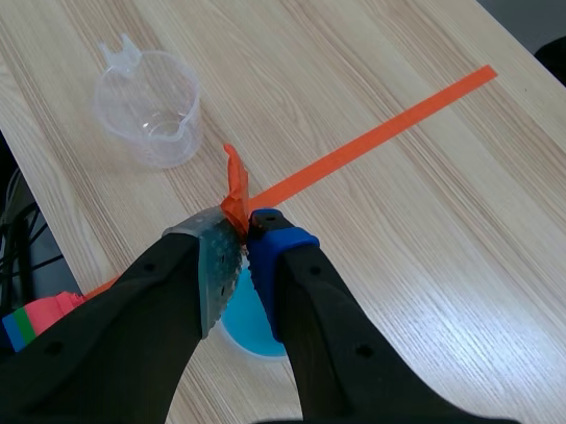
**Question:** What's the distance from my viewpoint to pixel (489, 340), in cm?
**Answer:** 39.6 cm

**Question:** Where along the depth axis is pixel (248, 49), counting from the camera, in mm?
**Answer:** 493 mm

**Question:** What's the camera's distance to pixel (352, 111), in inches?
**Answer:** 18.6 in

